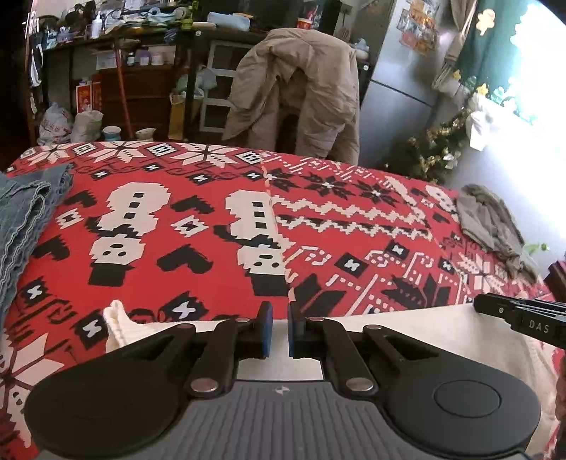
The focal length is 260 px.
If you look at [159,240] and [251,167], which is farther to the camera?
[251,167]

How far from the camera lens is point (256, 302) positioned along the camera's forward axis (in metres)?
0.19

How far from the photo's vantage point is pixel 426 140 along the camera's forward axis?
1296mm

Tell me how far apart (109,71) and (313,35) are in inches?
48.38

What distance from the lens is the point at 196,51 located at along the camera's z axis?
41.74 inches

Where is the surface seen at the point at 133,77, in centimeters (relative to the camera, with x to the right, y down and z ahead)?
(-88.1, -99.7, 112.2)

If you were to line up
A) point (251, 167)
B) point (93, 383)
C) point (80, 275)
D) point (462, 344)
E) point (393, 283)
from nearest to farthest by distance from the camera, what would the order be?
point (93, 383) → point (80, 275) → point (462, 344) → point (393, 283) → point (251, 167)

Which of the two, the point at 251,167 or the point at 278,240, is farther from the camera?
the point at 251,167

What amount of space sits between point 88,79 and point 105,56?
11.60 inches

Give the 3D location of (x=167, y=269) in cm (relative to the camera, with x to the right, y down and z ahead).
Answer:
(-9.0, 1.8, 19.1)

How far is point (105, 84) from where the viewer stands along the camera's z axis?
1.10 m

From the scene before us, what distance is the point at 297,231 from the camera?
0.868 feet

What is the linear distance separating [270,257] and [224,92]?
167.4 cm

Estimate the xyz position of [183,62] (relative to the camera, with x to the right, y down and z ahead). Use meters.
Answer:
(-0.603, -1.106, 1.214)

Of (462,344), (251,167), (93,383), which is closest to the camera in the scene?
(93,383)

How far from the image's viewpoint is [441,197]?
450 mm

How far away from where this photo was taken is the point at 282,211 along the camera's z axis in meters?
0.28

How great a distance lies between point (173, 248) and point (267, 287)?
0.281 ft

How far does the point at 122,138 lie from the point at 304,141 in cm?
117.3

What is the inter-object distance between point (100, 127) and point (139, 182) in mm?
1588

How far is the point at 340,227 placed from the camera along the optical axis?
28.8cm

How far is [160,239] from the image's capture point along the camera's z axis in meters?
0.21
